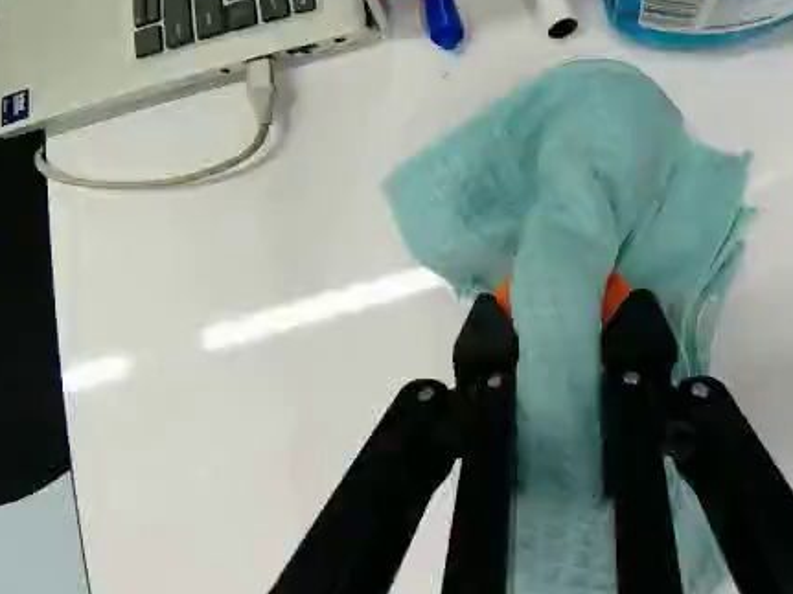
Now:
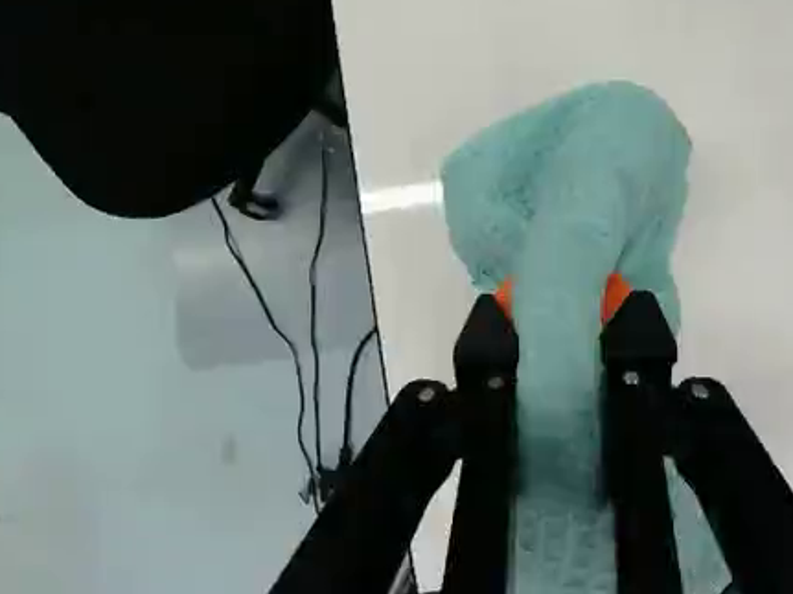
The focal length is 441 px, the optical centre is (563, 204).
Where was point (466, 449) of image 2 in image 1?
on the gripper
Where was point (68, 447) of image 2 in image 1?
out of view
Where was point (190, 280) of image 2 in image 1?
hidden
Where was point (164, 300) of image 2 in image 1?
hidden
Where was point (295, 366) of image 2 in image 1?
hidden
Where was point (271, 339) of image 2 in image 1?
hidden
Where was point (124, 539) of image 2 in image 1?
out of view
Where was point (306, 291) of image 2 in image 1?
hidden
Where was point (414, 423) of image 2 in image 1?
on the gripper
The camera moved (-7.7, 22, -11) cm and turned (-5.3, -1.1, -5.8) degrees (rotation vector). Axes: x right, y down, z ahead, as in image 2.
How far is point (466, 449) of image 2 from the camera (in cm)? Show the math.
Same point in image 1: it moves with the camera, so can't triangulate
Estimated depth ≈ 10.4 cm
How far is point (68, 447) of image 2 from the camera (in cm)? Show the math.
Same point in image 1: out of view, so can't triangulate
Estimated depth ≈ 109.4 cm
